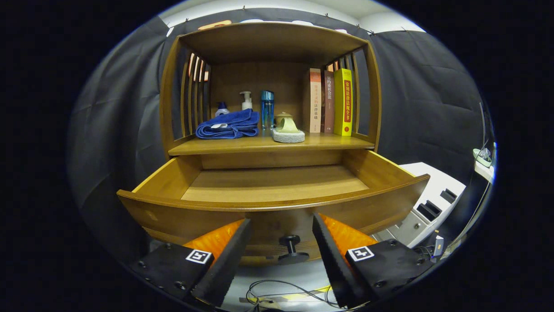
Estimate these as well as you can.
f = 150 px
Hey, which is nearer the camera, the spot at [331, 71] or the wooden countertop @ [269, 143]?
the wooden countertop @ [269, 143]

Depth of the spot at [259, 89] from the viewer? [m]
0.603m

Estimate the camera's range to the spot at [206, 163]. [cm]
45.3cm

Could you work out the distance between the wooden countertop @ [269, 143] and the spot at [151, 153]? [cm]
88.5cm

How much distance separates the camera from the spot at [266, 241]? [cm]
15.1cm

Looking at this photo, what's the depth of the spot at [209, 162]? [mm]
452mm

